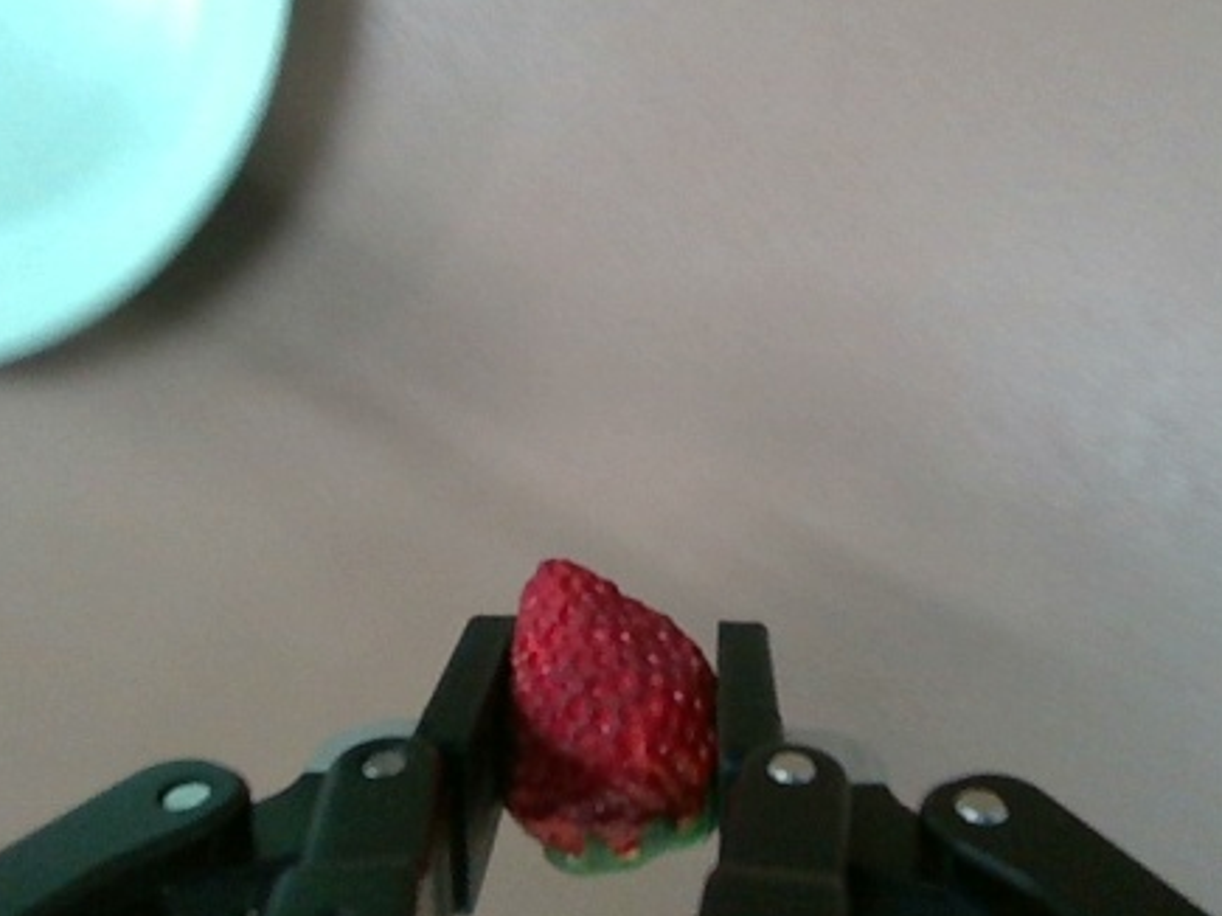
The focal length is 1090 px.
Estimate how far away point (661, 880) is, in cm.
28.2
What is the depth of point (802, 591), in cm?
27.2
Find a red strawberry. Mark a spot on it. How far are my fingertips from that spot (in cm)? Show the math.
Where the fingertips would meet: at (614, 724), depth: about 16.4 cm
Red strawberry: at (613, 692), depth: about 13.3 cm
Ahead = object depth - fingertip depth = 13.3 - 16.4 = -3.1 cm
Right of the fingertips: about 0.2 cm
Down from the fingertips: about -1.6 cm
Total distance = sqrt(ahead^2 + right^2 + down^2) = sqrt((-3.1)^2 + 0.2^2 + (-1.6)^2) = 3.5 cm
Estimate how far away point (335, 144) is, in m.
0.260
